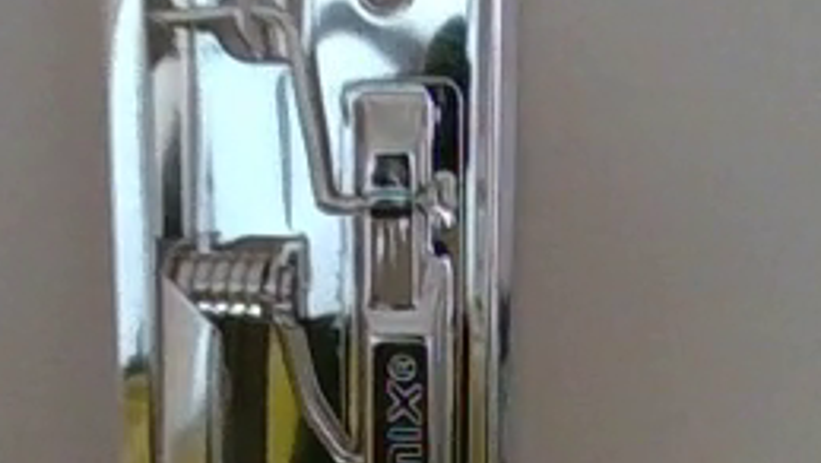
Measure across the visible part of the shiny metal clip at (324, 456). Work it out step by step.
Real size ≈ 3.5 cm
Opposite edges: (127, 462), (497, 451)
Size in pixels = √((497 - 127)² + (462 - 451)²) = 370 px
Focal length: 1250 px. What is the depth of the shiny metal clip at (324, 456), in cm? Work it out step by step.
Depth = focal length × real size / size in pixels = 1250 × 3.5 / 370 = 11.8 cm
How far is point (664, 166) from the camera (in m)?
0.119
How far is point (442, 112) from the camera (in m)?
0.115
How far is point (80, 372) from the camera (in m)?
0.126
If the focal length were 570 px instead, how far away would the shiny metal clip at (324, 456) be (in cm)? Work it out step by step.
Depth = focal length × real size / size in pixels = 570 × 3.5 / 370 = 5.4 cm
